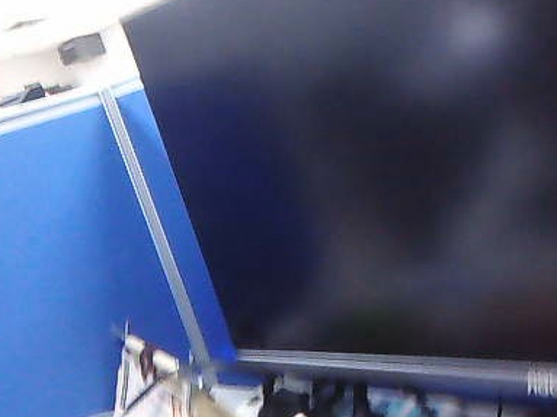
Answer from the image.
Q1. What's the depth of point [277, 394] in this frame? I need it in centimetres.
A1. 72.6 centimetres

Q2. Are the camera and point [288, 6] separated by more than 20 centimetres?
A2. Yes

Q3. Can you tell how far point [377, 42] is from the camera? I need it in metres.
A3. 0.460 metres

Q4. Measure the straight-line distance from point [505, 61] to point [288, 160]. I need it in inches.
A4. 7.8 inches

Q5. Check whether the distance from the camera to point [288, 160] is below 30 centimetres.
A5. No

